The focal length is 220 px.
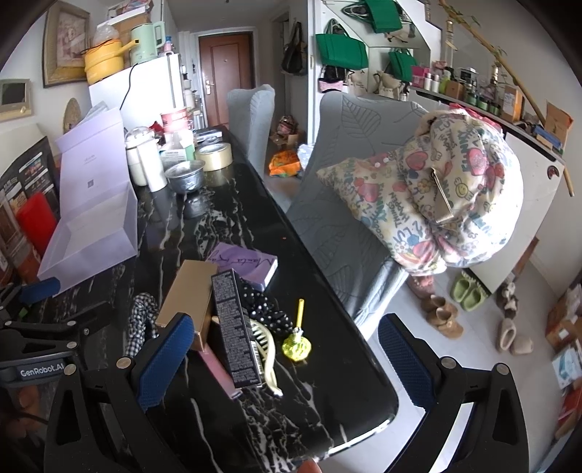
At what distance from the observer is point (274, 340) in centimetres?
21.9

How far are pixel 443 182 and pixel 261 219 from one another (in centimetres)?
28.7

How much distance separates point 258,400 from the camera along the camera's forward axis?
0.17 metres

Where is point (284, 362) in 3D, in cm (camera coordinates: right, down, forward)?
(-0.1, 11.4, 20.5)

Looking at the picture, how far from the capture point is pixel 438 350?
824 mm

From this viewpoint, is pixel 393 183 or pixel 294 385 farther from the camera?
pixel 393 183

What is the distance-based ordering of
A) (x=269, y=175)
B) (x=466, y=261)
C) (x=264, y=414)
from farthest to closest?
(x=269, y=175), (x=466, y=261), (x=264, y=414)

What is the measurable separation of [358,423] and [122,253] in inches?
15.86

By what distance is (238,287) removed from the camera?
0.22 m

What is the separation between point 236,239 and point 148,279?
15.1cm

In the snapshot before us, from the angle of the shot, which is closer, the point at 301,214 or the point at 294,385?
the point at 294,385

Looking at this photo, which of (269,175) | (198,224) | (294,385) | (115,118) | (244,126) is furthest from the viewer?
(269,175)

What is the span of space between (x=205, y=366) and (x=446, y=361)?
0.703 feet

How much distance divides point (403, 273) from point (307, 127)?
2082 mm

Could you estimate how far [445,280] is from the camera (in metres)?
1.14

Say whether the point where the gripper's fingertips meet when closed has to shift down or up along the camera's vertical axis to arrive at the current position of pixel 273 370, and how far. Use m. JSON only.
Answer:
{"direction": "down", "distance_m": 0.083}

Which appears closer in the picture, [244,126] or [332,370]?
[332,370]

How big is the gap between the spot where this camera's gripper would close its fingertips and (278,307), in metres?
0.13

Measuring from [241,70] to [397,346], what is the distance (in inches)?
166.49

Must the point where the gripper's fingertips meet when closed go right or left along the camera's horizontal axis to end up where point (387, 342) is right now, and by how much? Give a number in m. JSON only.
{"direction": "right", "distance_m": 0.047}

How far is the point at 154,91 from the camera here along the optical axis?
75.9cm

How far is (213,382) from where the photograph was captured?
0.610 feet

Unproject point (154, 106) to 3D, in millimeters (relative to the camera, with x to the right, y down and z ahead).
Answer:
(-660, -708, 810)

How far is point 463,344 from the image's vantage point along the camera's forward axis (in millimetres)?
814

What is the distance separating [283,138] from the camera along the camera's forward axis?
2321mm

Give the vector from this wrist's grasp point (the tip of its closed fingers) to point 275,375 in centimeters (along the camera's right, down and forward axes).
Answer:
(-1.1, 8.7, 6.5)

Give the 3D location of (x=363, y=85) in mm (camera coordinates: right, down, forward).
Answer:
(744, -1563, 1642)
